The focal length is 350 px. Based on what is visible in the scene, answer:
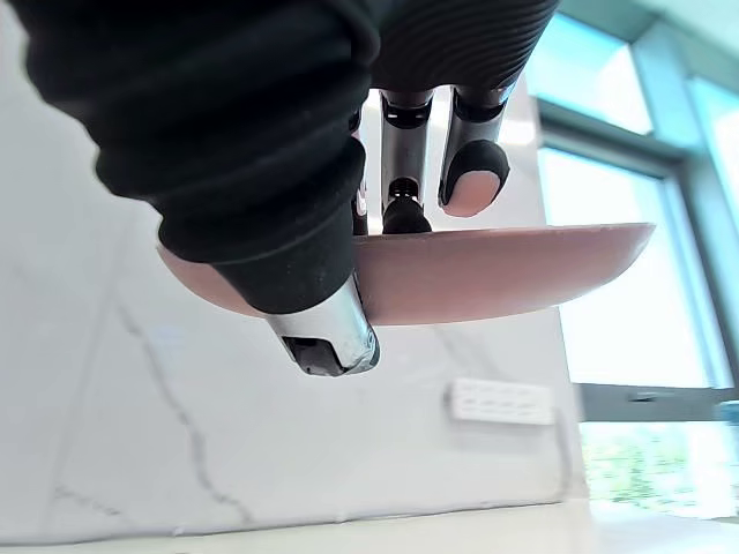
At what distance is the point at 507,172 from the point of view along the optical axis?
0.138 m

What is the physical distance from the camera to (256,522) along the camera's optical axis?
0.452 meters

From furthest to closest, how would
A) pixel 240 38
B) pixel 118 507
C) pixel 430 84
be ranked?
1. pixel 118 507
2. pixel 430 84
3. pixel 240 38

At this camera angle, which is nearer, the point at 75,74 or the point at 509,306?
the point at 75,74

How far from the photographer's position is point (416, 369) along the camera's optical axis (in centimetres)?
57.8

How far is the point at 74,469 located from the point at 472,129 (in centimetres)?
54.3

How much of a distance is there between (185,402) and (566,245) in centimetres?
49.7

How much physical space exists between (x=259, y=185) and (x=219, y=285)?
6.5 cm

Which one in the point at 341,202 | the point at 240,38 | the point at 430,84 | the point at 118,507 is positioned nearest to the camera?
the point at 240,38

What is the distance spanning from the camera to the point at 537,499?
604 millimetres

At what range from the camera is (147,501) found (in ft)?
1.386

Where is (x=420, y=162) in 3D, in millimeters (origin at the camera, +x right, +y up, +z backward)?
(28, 59, -162)

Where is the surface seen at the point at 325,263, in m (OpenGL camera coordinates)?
(-0.007, 0.005, -0.068)

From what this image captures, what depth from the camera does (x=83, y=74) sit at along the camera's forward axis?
0.131ft

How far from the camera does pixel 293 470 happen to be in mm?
485

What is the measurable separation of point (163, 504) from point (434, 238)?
509 mm

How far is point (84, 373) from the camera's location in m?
0.436

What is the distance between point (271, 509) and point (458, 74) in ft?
1.744

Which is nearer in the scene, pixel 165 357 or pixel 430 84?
pixel 430 84

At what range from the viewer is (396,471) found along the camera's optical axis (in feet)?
1.734

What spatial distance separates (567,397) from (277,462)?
553 mm

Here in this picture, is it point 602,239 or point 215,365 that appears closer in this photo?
point 602,239

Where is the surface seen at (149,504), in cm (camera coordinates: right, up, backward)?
(-25.8, -26.4, -42.2)
